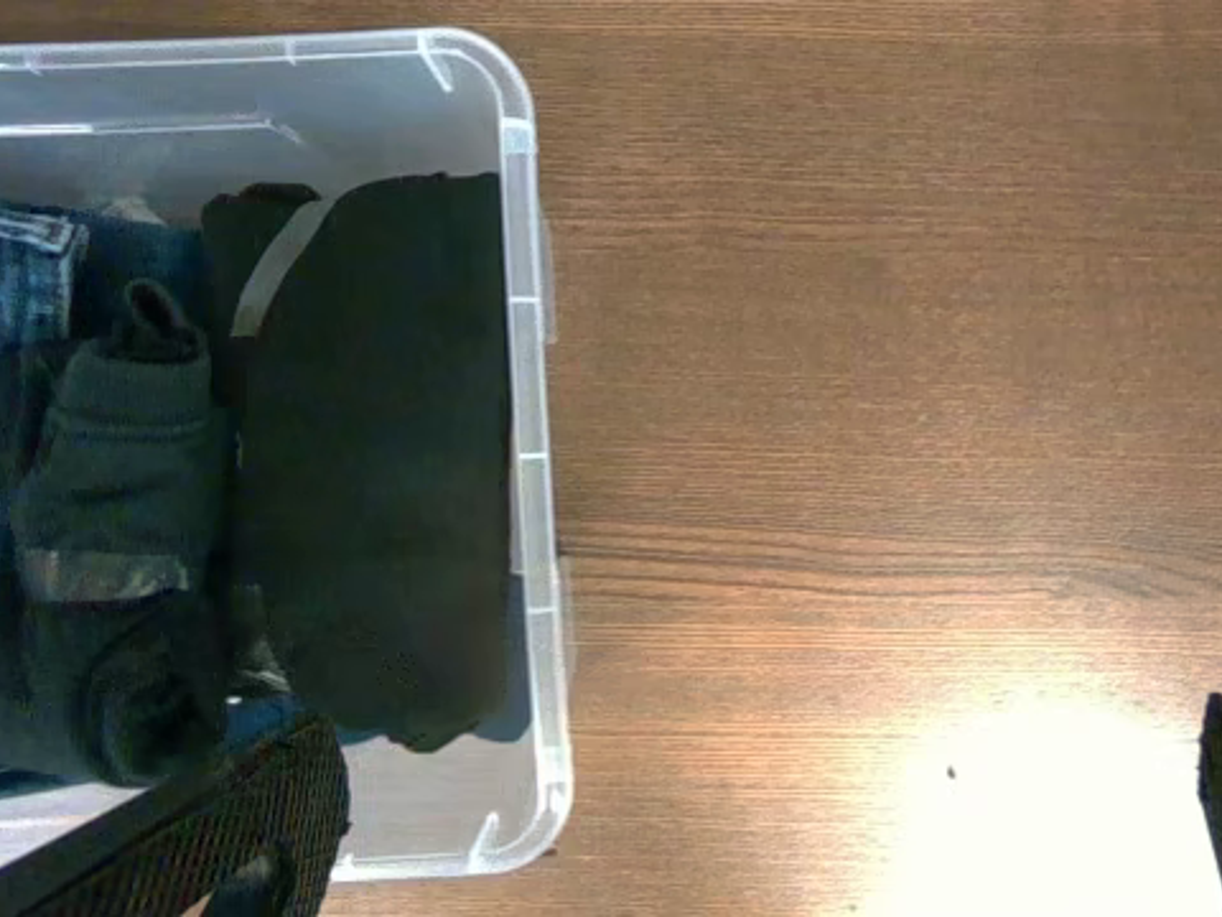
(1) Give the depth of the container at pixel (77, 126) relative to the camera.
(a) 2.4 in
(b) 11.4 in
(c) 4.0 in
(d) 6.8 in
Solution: b
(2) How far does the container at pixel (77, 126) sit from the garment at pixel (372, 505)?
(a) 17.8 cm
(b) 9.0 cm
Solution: a
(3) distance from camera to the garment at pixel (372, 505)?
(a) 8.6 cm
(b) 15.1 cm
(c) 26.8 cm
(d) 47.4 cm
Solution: c
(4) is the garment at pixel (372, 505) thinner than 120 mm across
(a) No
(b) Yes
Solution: b
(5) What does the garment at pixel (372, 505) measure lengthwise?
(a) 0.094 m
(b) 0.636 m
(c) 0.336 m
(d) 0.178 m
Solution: d
